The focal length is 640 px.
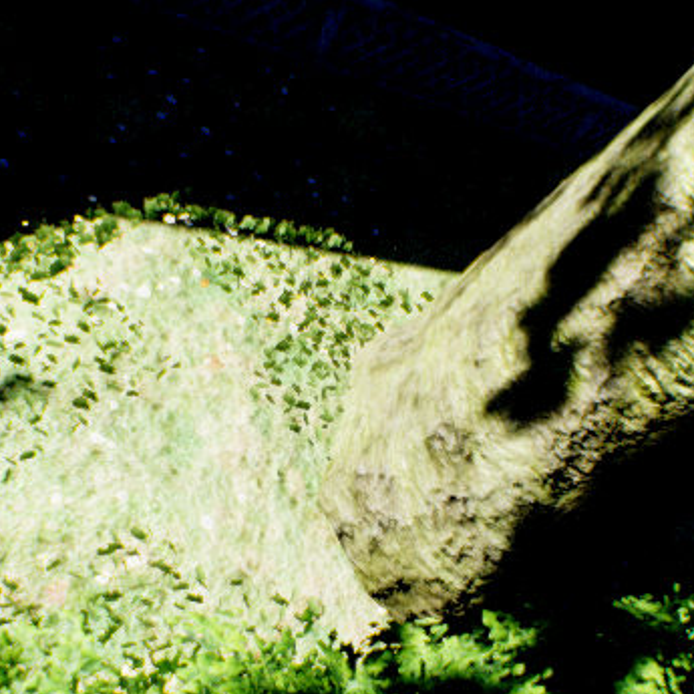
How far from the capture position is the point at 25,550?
3064mm

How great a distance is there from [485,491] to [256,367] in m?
1.92

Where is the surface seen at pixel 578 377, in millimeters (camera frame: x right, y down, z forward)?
(1193, 180, 3429)

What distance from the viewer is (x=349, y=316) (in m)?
5.51

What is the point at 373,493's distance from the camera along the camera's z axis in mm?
3911

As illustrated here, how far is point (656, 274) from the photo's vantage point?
126 inches

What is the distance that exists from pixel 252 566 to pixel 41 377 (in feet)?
5.50

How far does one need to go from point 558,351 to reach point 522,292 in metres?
0.45

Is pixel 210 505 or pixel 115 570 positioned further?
pixel 210 505

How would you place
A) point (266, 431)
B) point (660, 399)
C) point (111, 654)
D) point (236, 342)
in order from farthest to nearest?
point (236, 342), point (266, 431), point (660, 399), point (111, 654)

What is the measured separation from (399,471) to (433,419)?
1.23ft

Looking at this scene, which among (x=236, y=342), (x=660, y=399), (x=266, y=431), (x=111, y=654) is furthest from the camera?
(x=236, y=342)

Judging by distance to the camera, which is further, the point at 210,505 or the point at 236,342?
the point at 236,342

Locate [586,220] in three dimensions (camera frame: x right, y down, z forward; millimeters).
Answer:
(1261, -636, 3653)

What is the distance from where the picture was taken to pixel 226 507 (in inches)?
148

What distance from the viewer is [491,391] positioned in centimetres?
367

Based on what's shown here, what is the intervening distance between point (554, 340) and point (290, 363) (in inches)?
78.4

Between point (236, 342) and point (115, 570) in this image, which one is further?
point (236, 342)

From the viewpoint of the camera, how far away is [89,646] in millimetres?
1647

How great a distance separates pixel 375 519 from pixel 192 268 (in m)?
2.38

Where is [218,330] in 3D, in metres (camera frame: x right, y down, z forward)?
(-0.93, -0.09, 4.66)

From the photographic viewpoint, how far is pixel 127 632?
300 centimetres

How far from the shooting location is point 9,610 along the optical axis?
2.88m
